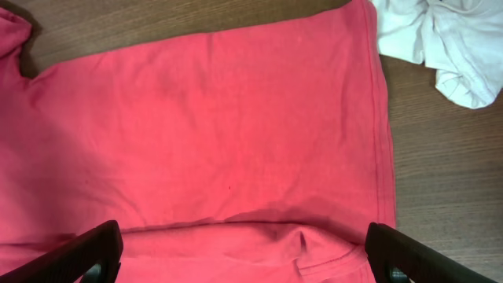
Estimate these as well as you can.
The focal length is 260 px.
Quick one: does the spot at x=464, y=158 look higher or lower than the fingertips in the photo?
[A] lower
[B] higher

[B] higher

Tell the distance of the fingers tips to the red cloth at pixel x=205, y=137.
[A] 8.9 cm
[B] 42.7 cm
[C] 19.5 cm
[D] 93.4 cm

[C] 19.5 cm

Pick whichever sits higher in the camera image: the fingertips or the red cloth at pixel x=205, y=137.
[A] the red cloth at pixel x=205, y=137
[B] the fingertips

[A] the red cloth at pixel x=205, y=137

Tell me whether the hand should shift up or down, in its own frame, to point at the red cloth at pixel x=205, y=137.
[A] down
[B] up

[A] down

